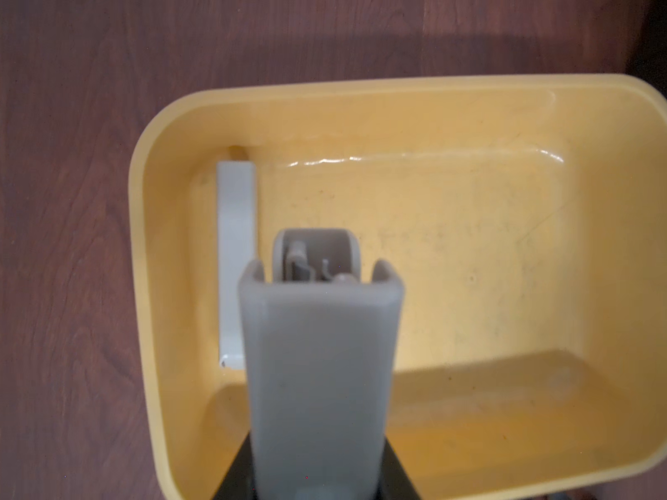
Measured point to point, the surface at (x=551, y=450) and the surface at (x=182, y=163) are 13 inches apart.
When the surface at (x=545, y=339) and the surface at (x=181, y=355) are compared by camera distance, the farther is the surface at (x=545, y=339).
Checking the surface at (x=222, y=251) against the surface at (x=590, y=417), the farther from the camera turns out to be the surface at (x=590, y=417).
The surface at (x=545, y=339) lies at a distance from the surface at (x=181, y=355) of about 12 inches.
